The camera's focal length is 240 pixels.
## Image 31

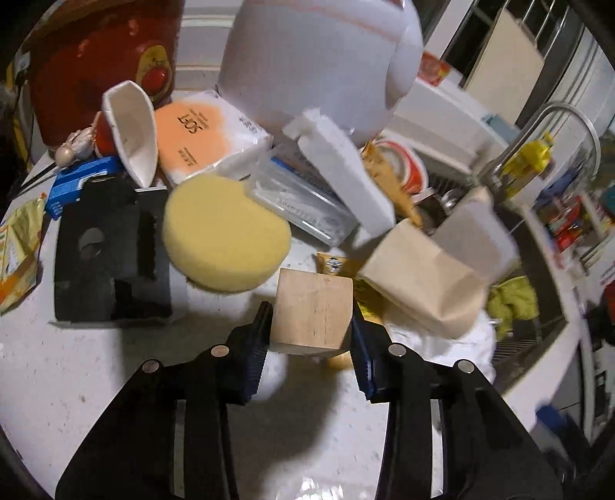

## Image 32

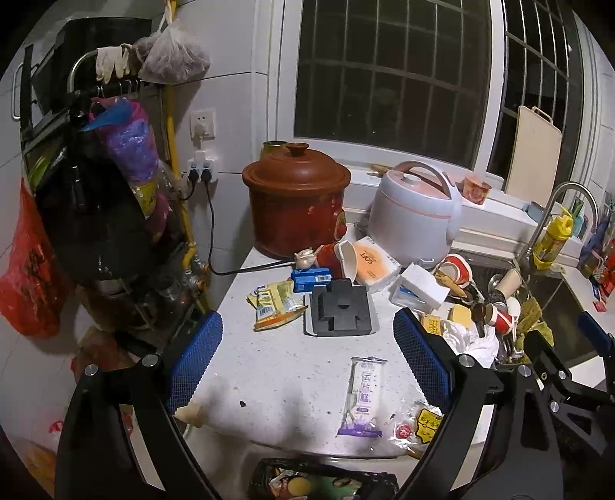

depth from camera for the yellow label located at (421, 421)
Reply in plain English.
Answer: 24.7 centimeters.
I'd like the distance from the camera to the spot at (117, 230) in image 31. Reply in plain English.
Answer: About 11.0 centimeters from the camera.
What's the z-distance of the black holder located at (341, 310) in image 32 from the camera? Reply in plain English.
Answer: 38.9 centimeters or so.
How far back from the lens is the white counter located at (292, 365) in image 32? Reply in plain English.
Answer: Somewhere near 33.3 centimeters.
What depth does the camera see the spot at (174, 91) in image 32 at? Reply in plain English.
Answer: Estimated at 50.6 centimeters.
